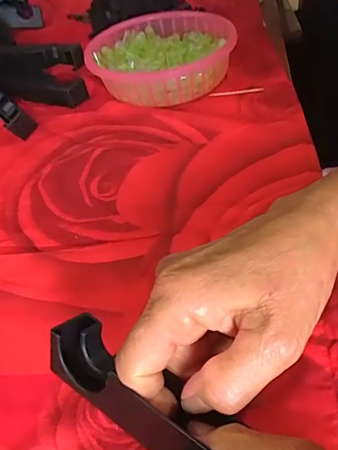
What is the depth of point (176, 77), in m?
0.49
